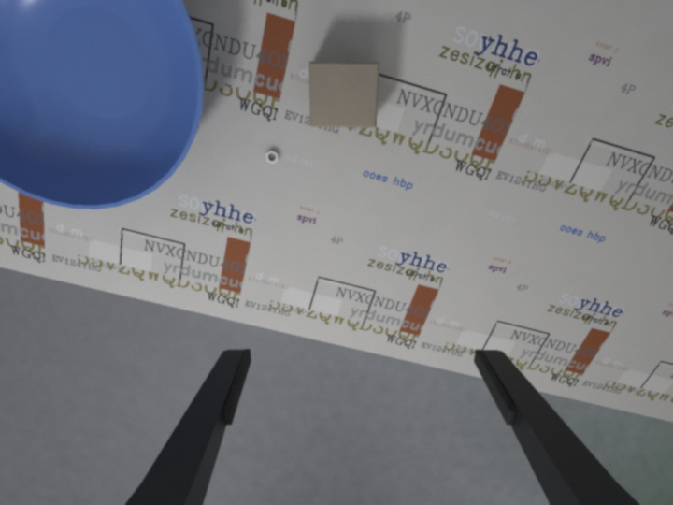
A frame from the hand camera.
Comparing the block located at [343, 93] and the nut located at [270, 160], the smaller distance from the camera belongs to the block.
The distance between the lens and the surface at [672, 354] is 421 millimeters.
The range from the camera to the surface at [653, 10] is 294 millimeters.
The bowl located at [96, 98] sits 320 millimeters from the camera.
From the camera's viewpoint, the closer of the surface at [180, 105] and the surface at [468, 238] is the surface at [180, 105].
